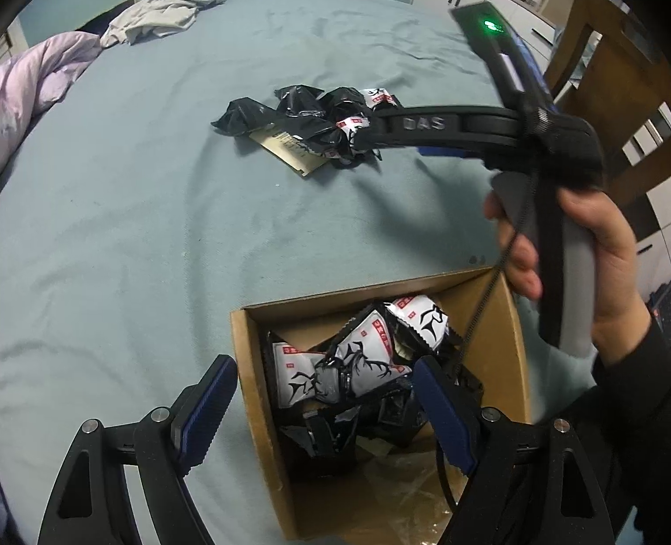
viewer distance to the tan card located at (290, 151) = 23.8 cm
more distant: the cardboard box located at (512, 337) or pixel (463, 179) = pixel (463, 179)
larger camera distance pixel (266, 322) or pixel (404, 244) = pixel (404, 244)
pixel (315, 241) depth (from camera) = 22.0 cm
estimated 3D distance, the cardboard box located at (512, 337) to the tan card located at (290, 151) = 24.2 cm
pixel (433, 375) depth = 9.3 cm
